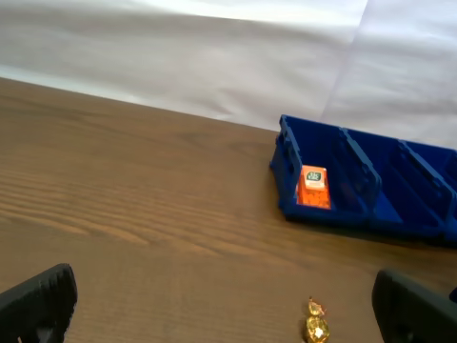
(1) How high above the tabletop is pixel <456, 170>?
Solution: 0.066 m.
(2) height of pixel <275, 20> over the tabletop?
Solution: 0.199 m.
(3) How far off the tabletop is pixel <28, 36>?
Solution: 0.089 m.
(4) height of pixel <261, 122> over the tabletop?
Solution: 0.017 m.
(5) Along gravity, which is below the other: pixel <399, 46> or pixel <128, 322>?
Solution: Pixel <128, 322>.
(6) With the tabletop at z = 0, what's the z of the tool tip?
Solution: 0.164 m.
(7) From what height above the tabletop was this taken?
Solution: 0.245 m.
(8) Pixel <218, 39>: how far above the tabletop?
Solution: 0.151 m.
